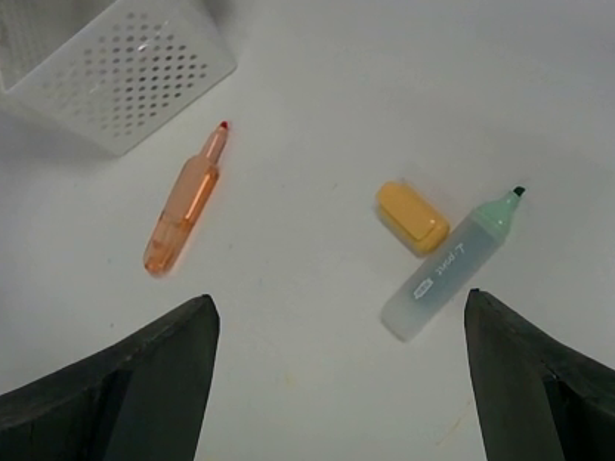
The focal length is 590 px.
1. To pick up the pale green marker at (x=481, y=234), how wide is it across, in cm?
2.2
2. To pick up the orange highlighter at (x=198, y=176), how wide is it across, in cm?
2.7
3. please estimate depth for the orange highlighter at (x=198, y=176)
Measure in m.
0.405
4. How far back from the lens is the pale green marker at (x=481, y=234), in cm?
31.7
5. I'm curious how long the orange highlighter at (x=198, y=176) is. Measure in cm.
11.8
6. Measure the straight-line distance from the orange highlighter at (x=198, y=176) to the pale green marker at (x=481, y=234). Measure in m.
0.202
